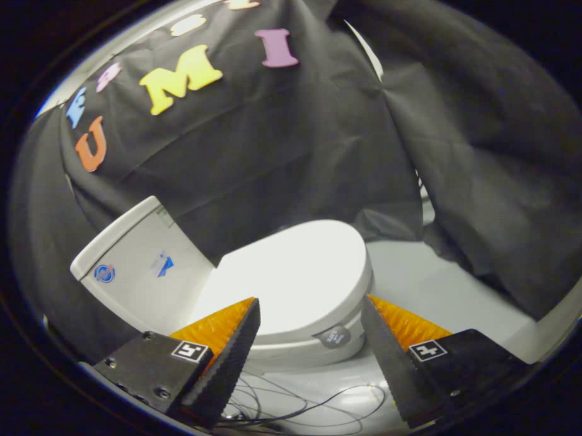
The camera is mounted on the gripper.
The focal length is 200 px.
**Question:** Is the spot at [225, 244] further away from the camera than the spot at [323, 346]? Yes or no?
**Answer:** Yes

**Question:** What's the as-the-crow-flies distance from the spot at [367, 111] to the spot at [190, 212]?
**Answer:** That's roughly 1095mm.

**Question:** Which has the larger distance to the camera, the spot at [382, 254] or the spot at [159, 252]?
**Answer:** The more distant is the spot at [382, 254].

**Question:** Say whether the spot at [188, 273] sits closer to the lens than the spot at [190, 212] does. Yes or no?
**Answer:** Yes

